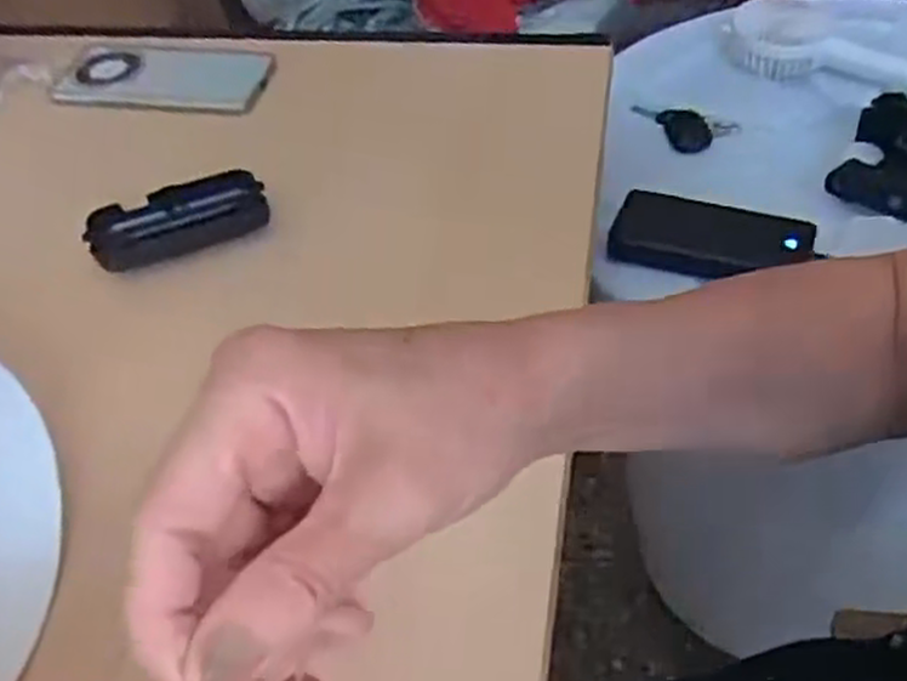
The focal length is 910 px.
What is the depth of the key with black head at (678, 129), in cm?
86.3
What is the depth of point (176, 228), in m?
0.594
